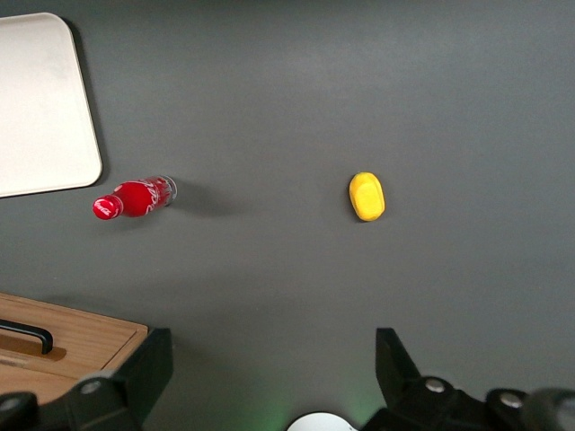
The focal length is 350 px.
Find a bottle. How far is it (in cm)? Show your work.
Position in the image: (135, 197)
Edges: (131, 180), (138, 216)
Apparent size = √((138 - 131)² + (216 - 180)²) = 37 px
Actual size ≈ 5.1 cm
Depth = focal length × actual size / apparent size = 350 × 5.1 / 37 = 48.2 cm
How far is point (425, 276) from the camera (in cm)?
61.9
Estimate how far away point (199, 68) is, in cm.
55.0
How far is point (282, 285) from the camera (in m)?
0.618
